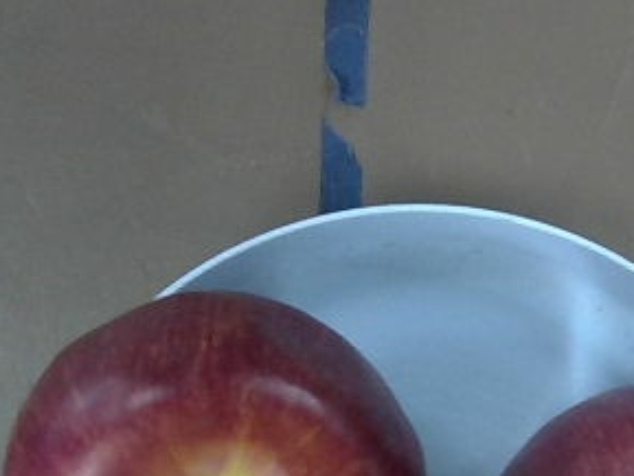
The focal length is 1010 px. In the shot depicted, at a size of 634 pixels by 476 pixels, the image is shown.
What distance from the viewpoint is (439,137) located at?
237 millimetres

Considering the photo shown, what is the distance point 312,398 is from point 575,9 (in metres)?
0.117

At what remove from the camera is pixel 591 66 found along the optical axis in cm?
23.4

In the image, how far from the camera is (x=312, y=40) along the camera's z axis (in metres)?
0.239

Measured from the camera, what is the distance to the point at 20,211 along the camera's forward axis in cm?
24.4

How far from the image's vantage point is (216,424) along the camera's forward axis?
17.2cm

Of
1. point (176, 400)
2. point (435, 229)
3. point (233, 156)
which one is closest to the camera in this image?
point (176, 400)

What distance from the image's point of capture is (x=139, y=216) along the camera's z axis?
24.2 cm

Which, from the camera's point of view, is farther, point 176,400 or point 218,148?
point 218,148

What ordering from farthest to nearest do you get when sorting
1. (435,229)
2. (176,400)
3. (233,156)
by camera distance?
(233,156) > (435,229) > (176,400)

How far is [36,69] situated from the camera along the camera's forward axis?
0.244 metres

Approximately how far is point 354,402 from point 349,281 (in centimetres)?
5.3

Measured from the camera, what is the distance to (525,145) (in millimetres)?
236

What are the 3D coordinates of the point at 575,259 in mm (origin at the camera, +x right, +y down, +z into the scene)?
(57, 5, 220)

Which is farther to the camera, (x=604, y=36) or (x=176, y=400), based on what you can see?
(x=604, y=36)

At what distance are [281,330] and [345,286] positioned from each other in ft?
0.147

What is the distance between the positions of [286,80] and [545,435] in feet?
0.332

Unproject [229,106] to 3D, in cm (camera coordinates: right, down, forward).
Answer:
(-2.0, -3.0, 24.1)

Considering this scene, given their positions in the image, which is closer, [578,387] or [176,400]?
[176,400]

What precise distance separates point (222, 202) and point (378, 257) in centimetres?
4.1

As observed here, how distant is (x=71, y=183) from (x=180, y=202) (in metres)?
0.025

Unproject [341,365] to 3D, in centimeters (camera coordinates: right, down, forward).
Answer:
(0.4, 2.3, 18.4)

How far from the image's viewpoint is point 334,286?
228mm
